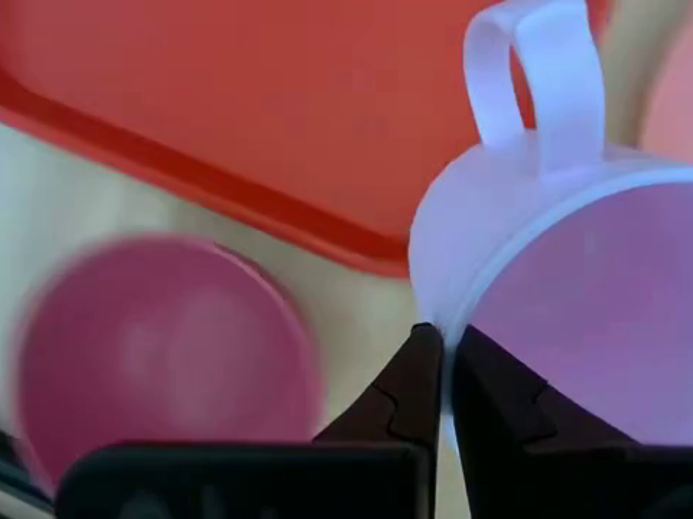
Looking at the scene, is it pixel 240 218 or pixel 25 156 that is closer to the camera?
pixel 240 218

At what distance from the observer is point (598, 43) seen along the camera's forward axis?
0.768 ft

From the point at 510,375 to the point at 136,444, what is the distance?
0.06 meters

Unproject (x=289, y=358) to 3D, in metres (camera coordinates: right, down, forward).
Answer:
(-0.032, 0.057, 0.272)

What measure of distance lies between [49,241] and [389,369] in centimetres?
29.6

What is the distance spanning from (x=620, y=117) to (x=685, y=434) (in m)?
0.19

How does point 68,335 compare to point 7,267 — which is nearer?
point 68,335

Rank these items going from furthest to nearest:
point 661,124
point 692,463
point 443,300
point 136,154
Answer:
1. point 136,154
2. point 661,124
3. point 443,300
4. point 692,463

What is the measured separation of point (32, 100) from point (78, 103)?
0.03 m

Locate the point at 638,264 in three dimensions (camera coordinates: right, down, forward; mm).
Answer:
(89, 2, 135)

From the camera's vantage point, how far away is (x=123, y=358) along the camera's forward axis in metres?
0.28

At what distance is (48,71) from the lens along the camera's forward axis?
29.0cm

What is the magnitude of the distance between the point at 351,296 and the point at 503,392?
208mm

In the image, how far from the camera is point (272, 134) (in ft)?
0.90

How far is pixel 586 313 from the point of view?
0.471 ft

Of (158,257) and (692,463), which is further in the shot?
(158,257)

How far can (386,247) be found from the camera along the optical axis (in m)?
0.26

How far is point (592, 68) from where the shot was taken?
9.2cm

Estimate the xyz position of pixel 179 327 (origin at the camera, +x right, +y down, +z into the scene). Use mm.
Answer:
(-99, 41, 285)

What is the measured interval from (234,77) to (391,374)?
0.799ft

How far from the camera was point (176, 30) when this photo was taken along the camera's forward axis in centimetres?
27.7

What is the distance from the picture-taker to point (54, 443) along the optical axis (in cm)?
24.4

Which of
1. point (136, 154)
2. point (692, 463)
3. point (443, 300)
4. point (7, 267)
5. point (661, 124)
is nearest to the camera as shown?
point (692, 463)
